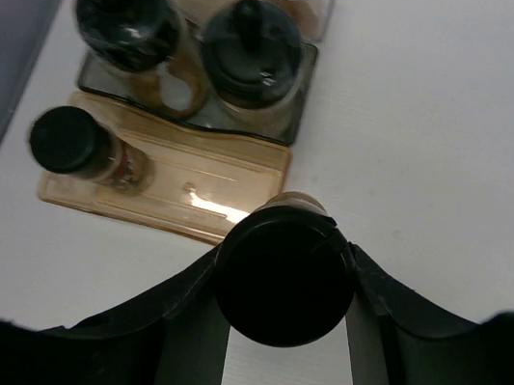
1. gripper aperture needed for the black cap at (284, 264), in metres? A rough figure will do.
Approx. 0.04 m.
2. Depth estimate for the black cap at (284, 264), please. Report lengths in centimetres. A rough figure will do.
Approx. 11 cm.
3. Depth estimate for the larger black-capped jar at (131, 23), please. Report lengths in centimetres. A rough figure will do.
Approx. 22 cm.
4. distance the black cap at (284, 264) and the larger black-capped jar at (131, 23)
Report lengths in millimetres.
Approx. 192 mm.
